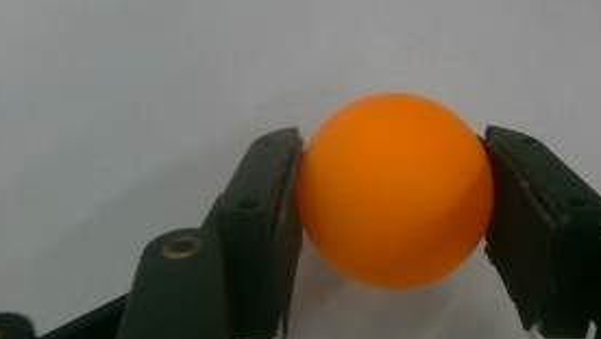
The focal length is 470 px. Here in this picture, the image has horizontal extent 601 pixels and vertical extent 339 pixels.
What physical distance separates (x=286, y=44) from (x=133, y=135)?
0.056m

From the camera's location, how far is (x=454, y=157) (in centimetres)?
7.3

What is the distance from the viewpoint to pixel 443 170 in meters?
0.071

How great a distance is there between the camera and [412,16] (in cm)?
16.6

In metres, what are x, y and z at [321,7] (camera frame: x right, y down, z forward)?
(0.007, -0.057, 0.164)

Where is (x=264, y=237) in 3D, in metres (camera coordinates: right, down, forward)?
(-0.005, 0.010, 0.072)

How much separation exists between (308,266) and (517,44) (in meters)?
0.113

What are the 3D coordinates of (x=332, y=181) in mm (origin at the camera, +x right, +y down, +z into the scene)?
(5, 2, 77)

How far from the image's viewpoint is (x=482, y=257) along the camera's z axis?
5.18 inches

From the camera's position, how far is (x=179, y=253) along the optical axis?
0.069 m

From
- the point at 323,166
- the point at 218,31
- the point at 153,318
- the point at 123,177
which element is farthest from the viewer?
the point at 218,31

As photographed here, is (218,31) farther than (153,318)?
Yes

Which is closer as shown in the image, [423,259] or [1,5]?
[423,259]

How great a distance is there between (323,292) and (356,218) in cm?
5.6

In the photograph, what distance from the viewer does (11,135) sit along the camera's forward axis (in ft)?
0.443

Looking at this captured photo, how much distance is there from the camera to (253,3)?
0.530 ft

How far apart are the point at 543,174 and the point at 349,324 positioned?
6.7 cm

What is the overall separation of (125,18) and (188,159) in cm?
5.5

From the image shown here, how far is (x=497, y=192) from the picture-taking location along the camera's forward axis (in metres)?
0.084

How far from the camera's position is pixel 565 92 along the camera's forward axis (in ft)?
0.523

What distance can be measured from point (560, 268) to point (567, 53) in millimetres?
131

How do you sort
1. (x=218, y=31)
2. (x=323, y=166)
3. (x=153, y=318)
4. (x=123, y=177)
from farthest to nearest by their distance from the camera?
(x=218, y=31) → (x=123, y=177) → (x=323, y=166) → (x=153, y=318)

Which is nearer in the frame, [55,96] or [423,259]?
[423,259]
